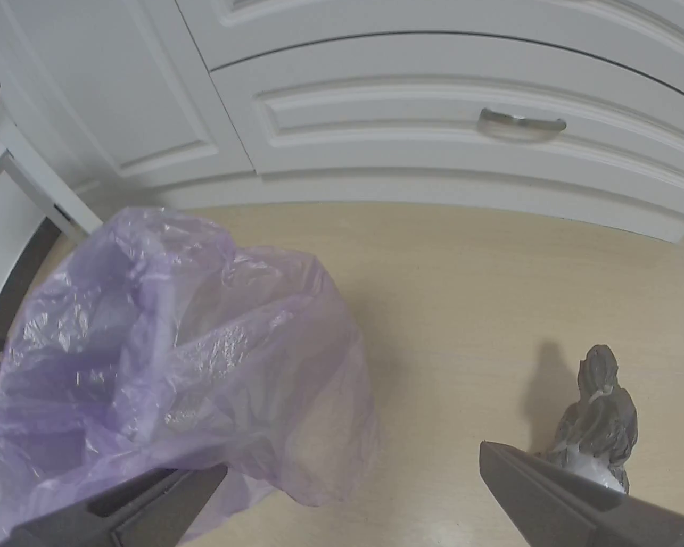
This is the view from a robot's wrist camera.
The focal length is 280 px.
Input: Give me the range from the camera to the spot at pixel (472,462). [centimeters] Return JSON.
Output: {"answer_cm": 23.4}
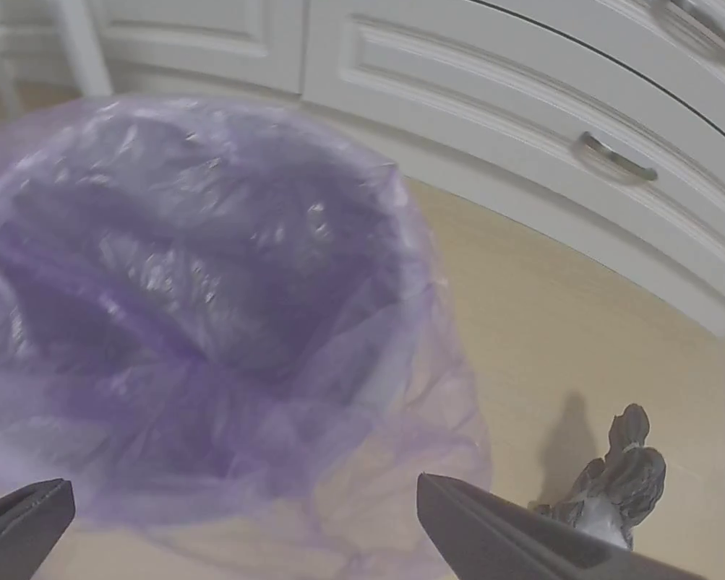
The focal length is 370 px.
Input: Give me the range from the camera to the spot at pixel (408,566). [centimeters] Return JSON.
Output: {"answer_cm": 30.4}
